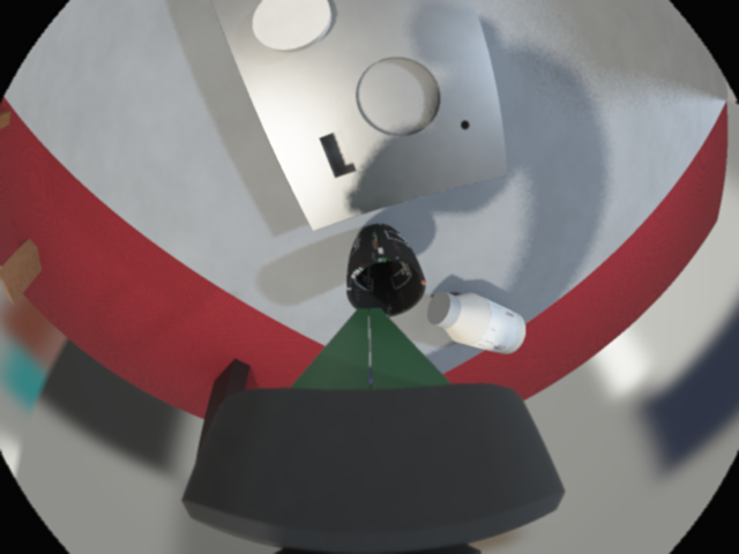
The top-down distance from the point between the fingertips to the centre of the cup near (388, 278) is 15 mm.
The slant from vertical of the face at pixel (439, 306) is 0 deg.
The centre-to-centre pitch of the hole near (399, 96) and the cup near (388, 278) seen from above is 107 mm.
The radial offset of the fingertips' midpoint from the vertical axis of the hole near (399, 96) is 100 mm.
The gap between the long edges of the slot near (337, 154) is 13 mm.
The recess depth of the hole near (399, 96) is 5 mm.
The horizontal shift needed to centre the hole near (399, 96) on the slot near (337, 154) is 47 mm.
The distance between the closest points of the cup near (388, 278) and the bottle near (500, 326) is 45 mm.
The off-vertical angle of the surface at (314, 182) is 90 deg.
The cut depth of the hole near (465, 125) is 10 mm.
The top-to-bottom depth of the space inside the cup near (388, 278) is 50 mm.
